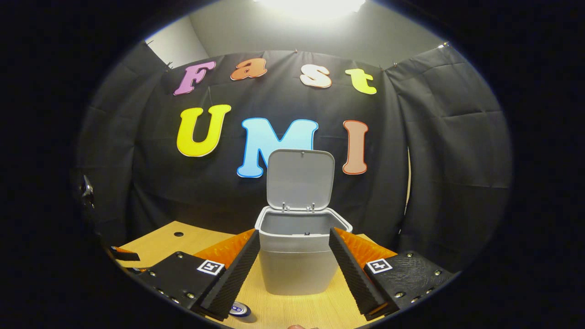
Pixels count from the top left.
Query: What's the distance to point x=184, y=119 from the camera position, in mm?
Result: That's 568 millimeters.
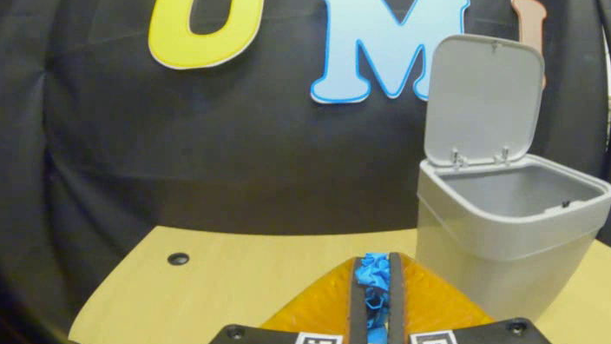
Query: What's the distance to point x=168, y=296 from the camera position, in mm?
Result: That's 474 millimeters.
